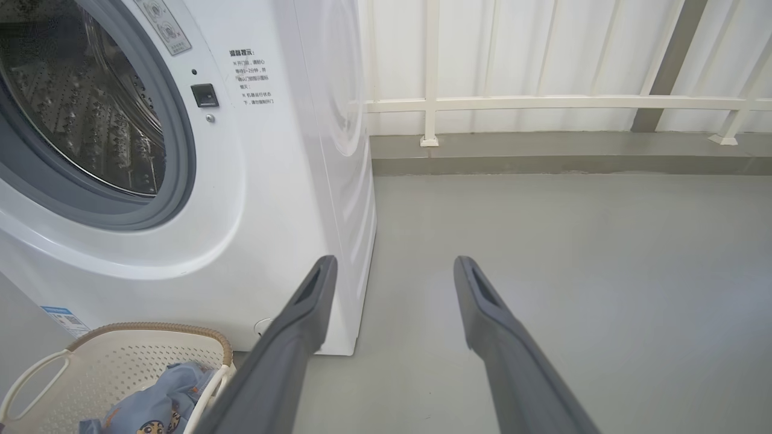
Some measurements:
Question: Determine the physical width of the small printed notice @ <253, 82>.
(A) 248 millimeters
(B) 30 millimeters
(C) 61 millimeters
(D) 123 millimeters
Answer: B

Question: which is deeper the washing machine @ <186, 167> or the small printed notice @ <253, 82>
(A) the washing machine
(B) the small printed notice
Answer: A

